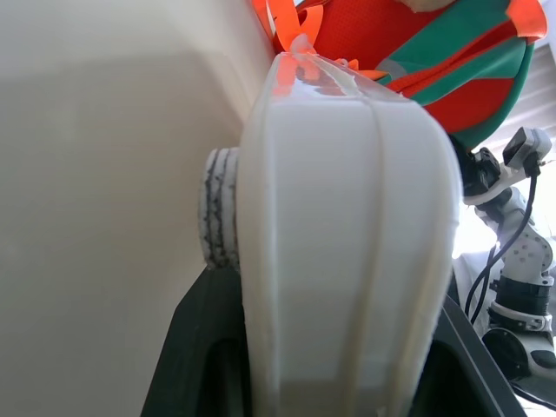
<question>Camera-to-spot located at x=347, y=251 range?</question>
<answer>5.5 centimeters.</answer>
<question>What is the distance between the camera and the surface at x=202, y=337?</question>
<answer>6.2 centimeters.</answer>
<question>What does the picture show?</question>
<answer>A close-up of a white object with a ridged round part on its side, in front of dark gripper fingers, with red, green and orange material and a robot arm behind it.</answer>
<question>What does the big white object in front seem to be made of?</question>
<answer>It seems to be made of smooth plastic.</answer>
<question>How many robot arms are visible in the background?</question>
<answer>There is one robot arm visible in the background.</answer>
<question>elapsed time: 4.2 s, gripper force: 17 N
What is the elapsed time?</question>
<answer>The elapsed time is 4.2 s.</answer>
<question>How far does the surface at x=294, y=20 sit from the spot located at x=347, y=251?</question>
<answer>38.5 centimeters.</answer>
